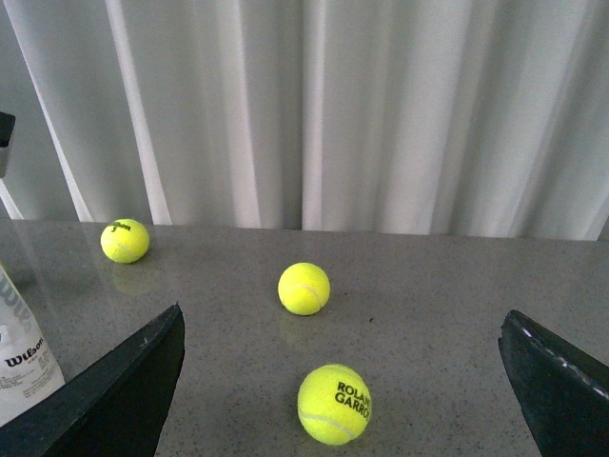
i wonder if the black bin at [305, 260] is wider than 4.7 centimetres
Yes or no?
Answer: I can't spot any black bin.
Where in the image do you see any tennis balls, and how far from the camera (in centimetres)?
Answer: [304, 288], 47 centimetres
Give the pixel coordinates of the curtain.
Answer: [382, 115]
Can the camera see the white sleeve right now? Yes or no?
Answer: No.
